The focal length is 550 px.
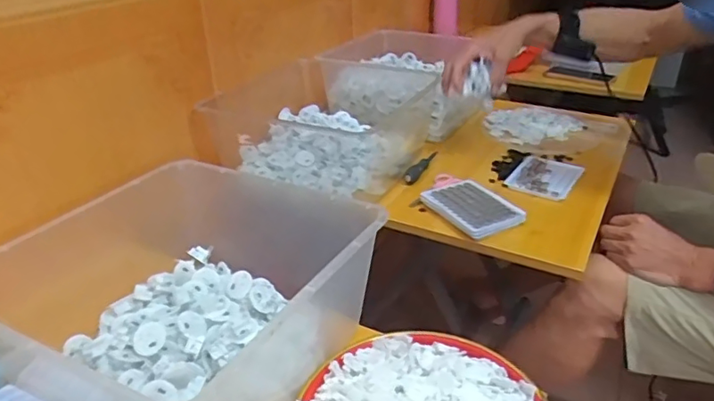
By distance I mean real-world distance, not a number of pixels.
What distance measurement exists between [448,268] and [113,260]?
80.7cm

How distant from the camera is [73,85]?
65.8cm

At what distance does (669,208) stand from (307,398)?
29.22 inches

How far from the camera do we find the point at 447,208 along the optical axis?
0.796m

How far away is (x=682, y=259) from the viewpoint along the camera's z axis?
0.727 meters

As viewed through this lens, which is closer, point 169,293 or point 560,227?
point 169,293

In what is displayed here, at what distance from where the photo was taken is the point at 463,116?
1043 mm

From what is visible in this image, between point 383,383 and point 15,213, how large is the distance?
0.477 meters

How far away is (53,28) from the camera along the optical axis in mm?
605

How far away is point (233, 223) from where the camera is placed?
2.323 ft

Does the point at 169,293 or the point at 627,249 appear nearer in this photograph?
the point at 169,293

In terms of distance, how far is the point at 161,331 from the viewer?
0.548m

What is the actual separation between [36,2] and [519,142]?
2.526 feet

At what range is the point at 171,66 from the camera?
2.595ft

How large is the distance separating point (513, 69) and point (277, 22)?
663 mm

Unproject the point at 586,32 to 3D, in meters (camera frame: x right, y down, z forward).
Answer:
(0.357, -0.262, 0.857)

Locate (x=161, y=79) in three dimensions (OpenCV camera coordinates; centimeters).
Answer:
(-27.4, -16.9, 77.8)

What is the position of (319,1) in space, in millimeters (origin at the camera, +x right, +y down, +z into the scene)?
(-72, -386, 1069)

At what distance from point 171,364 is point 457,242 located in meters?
0.410

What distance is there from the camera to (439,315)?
1110mm

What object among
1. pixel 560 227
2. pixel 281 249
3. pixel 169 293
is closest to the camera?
pixel 169 293

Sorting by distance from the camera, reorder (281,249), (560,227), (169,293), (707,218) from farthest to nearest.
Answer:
(707,218)
(560,227)
(281,249)
(169,293)

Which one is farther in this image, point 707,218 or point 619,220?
point 707,218
